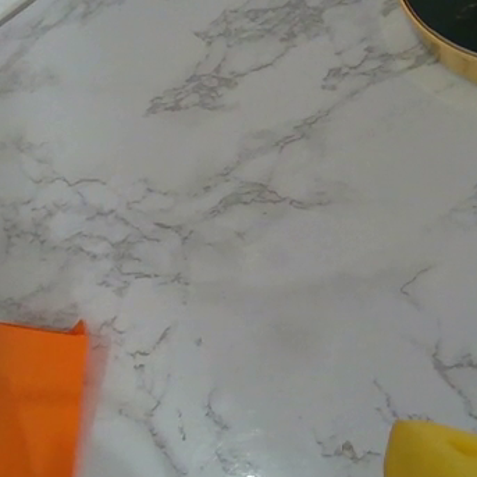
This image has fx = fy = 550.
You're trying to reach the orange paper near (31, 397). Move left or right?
Left
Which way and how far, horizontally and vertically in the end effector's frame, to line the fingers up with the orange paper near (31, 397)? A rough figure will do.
Left 9 cm, down 15 cm
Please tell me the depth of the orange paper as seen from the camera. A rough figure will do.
Around 32 cm
